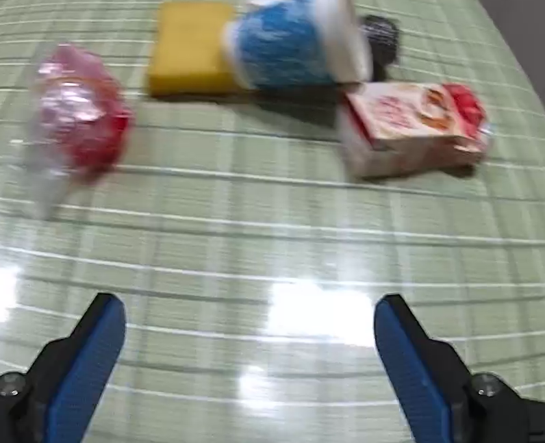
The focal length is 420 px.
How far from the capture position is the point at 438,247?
0.245 m

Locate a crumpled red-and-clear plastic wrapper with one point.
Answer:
(79, 116)

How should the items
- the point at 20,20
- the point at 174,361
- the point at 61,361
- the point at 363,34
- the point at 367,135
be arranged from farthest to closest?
the point at 20,20, the point at 363,34, the point at 367,135, the point at 174,361, the point at 61,361

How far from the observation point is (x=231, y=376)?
19.2 centimetres

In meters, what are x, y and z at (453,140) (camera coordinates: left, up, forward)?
(-0.122, 0.053, 0.258)

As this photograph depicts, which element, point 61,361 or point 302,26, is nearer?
point 61,361

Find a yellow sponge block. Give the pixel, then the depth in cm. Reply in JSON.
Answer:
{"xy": [185, 57], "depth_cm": 27.1}

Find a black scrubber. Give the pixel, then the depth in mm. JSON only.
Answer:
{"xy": [381, 37], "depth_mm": 288}

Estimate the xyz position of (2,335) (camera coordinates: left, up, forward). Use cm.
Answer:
(14.0, -6.3, 18.1)

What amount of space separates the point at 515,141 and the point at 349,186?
17.0 cm

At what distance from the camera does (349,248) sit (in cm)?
23.7

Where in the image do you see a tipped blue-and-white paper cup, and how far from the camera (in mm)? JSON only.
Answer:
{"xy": [298, 44], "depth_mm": 235}

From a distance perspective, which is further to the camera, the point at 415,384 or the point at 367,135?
the point at 367,135

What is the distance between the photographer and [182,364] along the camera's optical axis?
192 mm

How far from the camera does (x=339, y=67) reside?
241 mm

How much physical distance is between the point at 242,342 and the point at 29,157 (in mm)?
182

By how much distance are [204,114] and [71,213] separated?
112mm

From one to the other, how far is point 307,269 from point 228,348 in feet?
0.200

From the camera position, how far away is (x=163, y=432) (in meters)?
0.172

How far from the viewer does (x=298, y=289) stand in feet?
0.724

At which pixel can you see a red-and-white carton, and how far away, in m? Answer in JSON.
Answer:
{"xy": [415, 129], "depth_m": 0.250}

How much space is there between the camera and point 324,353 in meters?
0.204
